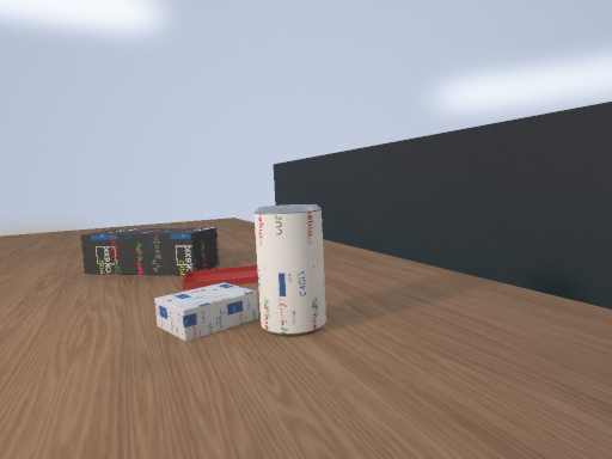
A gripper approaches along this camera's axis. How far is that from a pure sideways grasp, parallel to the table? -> Around 6 deg.
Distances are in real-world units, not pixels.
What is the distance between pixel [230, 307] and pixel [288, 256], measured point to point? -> Around 9.3 centimetres.
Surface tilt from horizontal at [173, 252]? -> Around 90 deg.
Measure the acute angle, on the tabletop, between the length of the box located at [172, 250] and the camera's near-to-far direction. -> Around 74 deg.
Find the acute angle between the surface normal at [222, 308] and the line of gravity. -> Around 90 deg.
